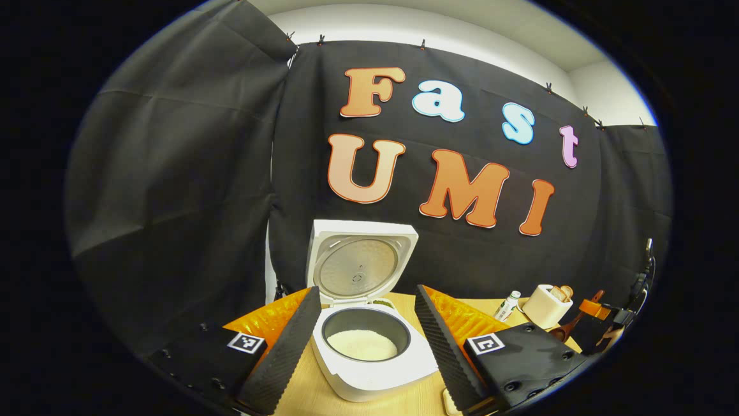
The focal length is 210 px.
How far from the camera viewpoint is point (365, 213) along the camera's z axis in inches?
31.69

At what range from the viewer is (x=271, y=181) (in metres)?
0.816

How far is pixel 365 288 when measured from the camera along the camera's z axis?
0.437 meters

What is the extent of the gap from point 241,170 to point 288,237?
1.339 feet

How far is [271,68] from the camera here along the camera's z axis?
0.616m

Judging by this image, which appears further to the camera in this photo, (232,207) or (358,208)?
(358,208)

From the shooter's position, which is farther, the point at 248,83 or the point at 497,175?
the point at 497,175

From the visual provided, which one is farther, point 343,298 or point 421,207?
point 421,207

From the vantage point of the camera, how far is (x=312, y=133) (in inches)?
30.63

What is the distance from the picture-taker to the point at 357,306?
1.412 ft

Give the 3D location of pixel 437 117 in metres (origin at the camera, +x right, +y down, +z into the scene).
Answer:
(0.276, -0.414, 0.714)

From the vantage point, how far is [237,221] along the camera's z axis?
0.646 meters

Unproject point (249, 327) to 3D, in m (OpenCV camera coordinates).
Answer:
(-0.067, 0.077, 0.081)

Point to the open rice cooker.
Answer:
(368, 358)

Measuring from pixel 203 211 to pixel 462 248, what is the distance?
3.200ft

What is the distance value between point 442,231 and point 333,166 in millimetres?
527

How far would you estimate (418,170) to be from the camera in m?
0.753

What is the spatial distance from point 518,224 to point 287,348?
0.977 metres
